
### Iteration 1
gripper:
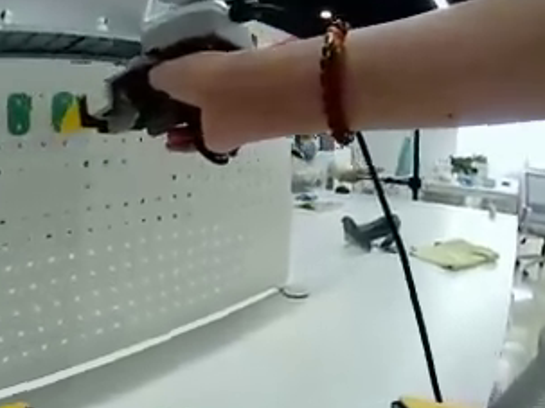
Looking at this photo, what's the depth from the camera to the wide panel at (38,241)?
34.8cm
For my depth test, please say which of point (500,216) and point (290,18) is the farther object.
Point (290,18)

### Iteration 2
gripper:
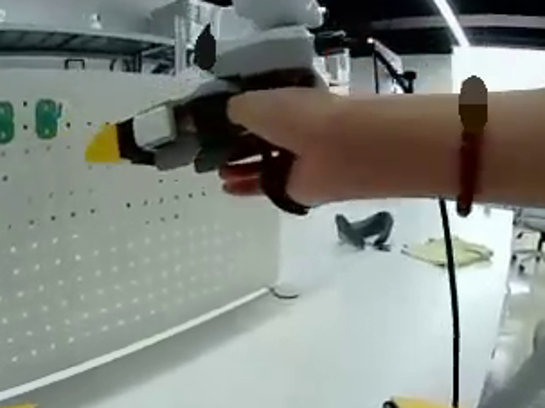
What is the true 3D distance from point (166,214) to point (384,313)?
40.1cm
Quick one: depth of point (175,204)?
50.9cm
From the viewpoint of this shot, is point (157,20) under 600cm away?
Yes
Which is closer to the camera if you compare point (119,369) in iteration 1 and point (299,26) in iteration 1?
Point (119,369) in iteration 1

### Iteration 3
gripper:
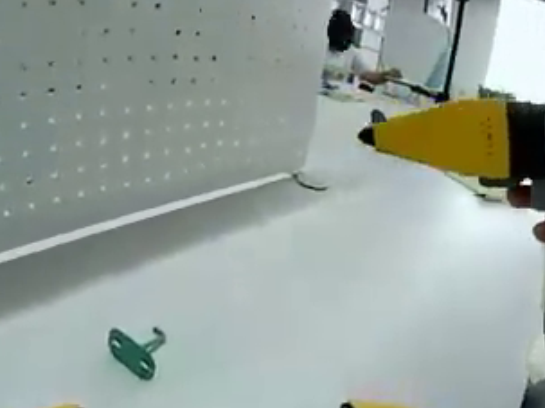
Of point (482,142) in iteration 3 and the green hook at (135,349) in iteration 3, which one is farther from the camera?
The green hook at (135,349) in iteration 3
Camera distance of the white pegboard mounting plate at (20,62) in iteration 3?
23.6cm

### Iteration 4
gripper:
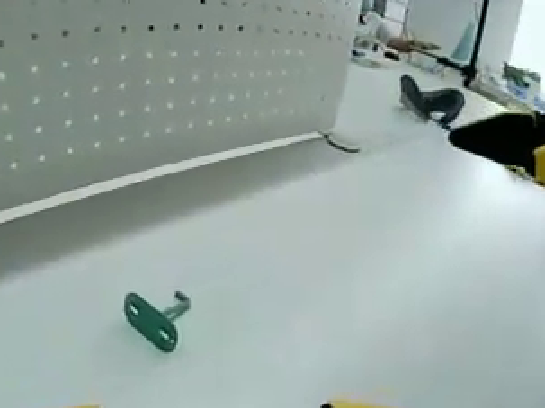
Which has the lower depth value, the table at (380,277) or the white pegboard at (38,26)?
The white pegboard
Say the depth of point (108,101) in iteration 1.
26.6cm
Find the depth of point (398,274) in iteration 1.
82.3cm
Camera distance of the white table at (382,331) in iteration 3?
31.8cm
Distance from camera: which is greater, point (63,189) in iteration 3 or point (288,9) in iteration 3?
Point (288,9) in iteration 3
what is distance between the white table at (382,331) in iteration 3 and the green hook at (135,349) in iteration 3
21.2cm
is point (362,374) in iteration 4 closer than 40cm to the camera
Yes
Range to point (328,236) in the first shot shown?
116.7cm
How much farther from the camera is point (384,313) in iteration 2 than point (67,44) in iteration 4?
38.2cm
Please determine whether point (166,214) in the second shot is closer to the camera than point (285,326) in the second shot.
Yes
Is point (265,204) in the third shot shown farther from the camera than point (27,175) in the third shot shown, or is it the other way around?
Point (265,204) in the third shot shown
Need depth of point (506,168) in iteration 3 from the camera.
11.2cm
